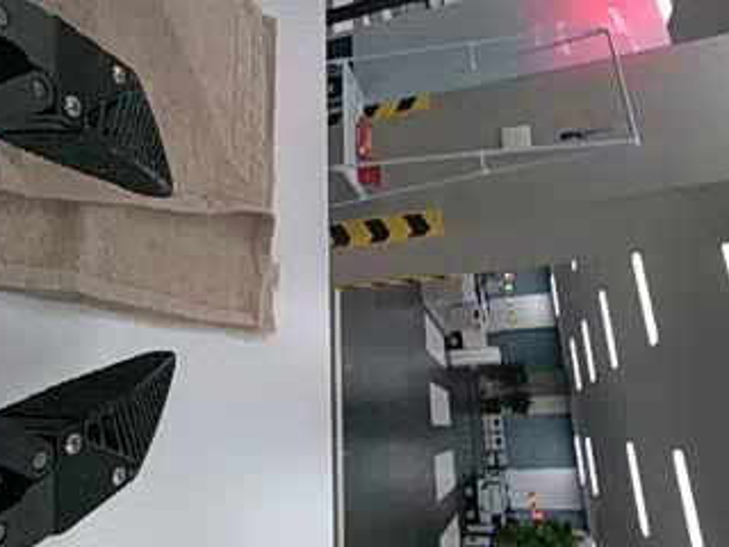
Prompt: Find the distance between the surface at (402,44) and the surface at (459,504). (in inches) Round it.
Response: I get 290in.

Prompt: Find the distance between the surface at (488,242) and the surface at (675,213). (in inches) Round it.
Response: I get 32in.

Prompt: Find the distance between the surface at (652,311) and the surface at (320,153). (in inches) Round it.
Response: I get 246in.

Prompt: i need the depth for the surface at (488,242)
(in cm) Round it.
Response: Somewhere near 243cm.

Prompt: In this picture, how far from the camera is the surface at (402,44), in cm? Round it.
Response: That's 259cm.

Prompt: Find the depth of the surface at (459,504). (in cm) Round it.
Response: About 794cm.

